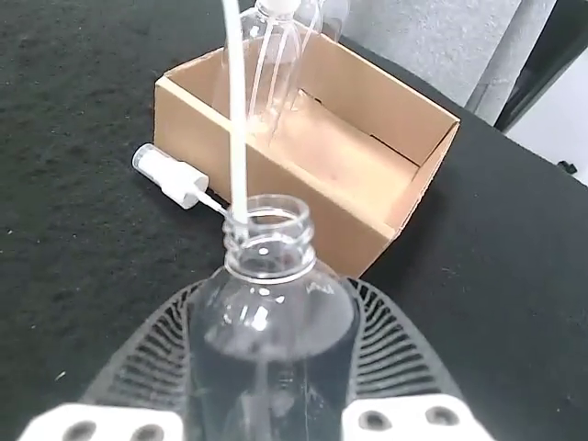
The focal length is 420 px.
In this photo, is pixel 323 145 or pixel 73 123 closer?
pixel 73 123

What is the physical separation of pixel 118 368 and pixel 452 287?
0.227 metres

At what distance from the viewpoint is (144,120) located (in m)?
0.284

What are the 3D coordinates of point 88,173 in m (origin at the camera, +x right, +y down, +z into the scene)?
(-0.116, -0.025, 0.243)

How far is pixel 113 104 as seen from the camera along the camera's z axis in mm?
286

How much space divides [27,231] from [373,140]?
0.251m

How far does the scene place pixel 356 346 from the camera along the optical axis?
95 mm

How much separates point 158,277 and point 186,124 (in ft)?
0.285

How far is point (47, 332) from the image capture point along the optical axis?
185mm

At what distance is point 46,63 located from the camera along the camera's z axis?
0.293 metres

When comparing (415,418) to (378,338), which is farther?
(378,338)

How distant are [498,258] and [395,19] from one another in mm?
402

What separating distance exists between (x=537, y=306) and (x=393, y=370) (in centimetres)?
23.8

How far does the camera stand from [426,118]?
311mm

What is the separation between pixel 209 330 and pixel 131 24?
0.336 m

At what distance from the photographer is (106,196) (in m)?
0.236

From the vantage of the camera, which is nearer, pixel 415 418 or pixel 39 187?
pixel 415 418

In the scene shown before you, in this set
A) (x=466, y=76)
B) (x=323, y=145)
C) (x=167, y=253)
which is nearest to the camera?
(x=167, y=253)

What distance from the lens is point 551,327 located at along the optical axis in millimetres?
268

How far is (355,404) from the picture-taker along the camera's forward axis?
0.256 feet

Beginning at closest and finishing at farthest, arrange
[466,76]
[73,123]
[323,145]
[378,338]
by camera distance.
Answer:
[378,338] < [73,123] < [323,145] < [466,76]

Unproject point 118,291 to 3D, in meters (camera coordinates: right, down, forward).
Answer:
(-0.084, 0.037, 0.205)

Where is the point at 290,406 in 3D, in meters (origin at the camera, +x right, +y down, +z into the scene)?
(0.000, 0.043, 0.096)
